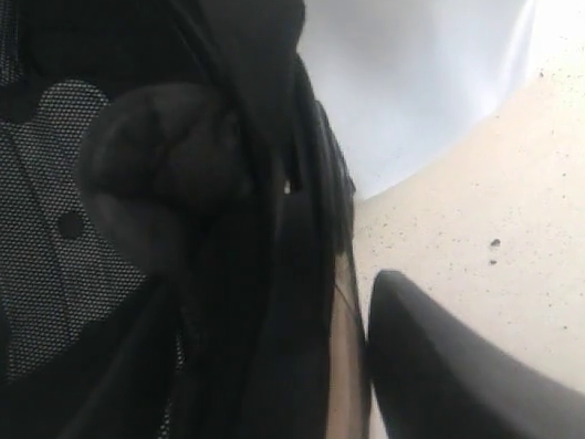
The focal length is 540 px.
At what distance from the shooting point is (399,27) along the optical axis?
21.6cm

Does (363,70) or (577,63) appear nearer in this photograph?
(363,70)

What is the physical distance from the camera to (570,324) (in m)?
0.276

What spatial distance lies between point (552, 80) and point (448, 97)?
4.69 inches

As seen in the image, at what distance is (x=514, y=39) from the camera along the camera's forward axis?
231 mm

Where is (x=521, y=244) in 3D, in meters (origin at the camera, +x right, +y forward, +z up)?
(0.118, 0.288, -0.013)

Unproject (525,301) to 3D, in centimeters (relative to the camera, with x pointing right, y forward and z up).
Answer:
(11.6, 27.9, -4.1)

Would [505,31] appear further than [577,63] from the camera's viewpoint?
No

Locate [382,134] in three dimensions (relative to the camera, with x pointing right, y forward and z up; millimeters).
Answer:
(41, 250, 39)

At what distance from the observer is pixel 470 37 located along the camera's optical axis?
0.728 feet

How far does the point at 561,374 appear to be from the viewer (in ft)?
0.880

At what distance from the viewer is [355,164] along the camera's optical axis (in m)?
0.261

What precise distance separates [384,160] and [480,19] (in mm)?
73

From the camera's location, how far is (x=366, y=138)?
0.252 meters

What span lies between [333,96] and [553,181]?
14.0 cm

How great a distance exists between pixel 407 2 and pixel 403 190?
0.364ft

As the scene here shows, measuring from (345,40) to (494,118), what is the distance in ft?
0.419

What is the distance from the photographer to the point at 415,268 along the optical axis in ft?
0.928

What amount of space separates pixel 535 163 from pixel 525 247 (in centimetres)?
4.9

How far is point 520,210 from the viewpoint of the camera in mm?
294
